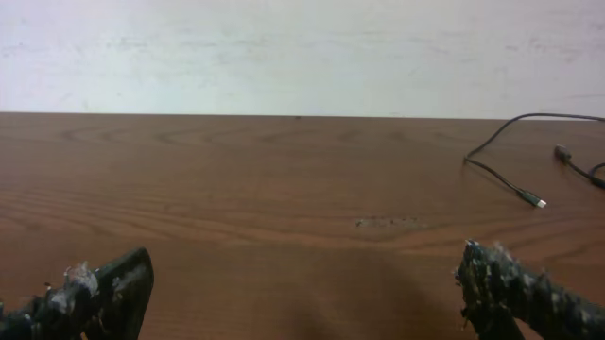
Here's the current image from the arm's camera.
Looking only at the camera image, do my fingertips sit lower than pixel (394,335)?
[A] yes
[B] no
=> [B]
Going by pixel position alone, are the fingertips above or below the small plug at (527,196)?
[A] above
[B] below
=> [B]
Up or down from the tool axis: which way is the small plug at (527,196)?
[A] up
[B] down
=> [B]
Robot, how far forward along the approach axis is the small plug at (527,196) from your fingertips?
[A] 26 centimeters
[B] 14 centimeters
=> [A]
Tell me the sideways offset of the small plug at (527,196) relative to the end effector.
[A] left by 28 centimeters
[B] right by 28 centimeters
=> [B]
